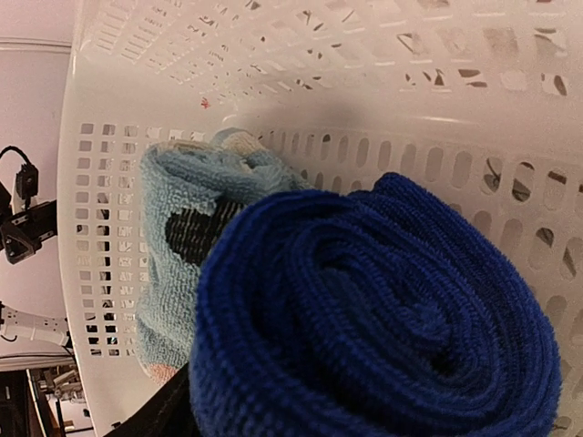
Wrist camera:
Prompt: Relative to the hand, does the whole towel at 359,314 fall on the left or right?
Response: right

